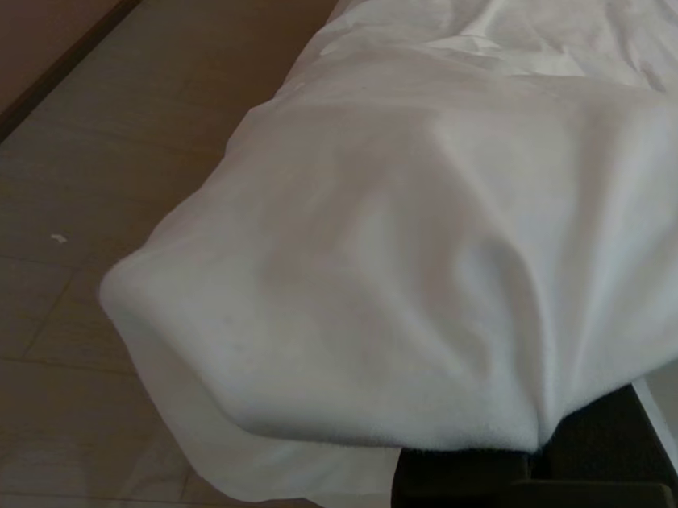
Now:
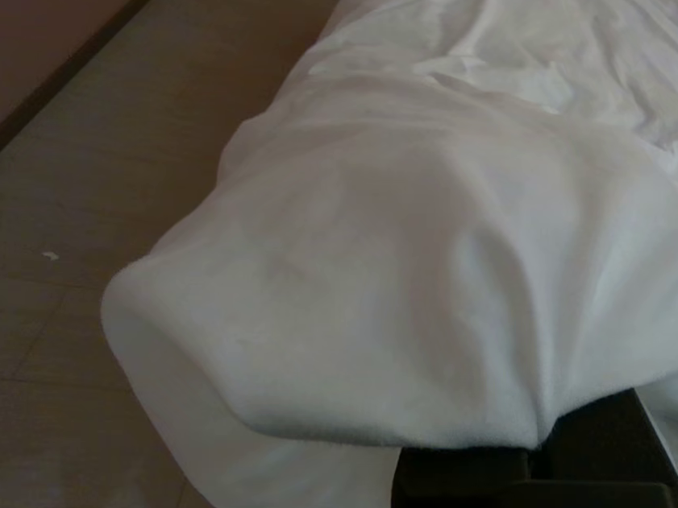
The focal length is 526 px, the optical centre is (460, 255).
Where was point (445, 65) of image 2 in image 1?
[457, 44]
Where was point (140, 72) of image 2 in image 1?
[149, 56]
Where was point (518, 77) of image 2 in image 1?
[531, 60]
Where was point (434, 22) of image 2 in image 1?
[445, 4]
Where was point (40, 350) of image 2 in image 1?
[49, 332]
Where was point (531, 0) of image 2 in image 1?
out of view
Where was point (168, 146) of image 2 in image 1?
[177, 131]
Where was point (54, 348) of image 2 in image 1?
[62, 331]
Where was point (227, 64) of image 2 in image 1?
[236, 50]
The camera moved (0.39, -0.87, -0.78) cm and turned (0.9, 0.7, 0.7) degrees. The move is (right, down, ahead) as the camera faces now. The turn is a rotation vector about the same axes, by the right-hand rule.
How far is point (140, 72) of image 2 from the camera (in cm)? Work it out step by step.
Match in image 1: (149, 56)
Lens distortion: small
Corrected for the turn = (149, 56) rotated by (-0.9, -0.7, -0.7) degrees = (140, 68)
Disparity in y = 68 - 72 = -4 px, too small to triangulate
Depth: about 147.4 cm
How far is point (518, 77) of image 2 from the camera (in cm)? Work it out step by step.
Match in image 1: (531, 60)
Lens distortion: small
Corrected for the turn = (531, 60) rotated by (-0.9, -0.7, -0.7) degrees = (522, 69)
Disparity in y = 69 - 77 = -8 px, too small to triangulate
Depth: about 70.3 cm
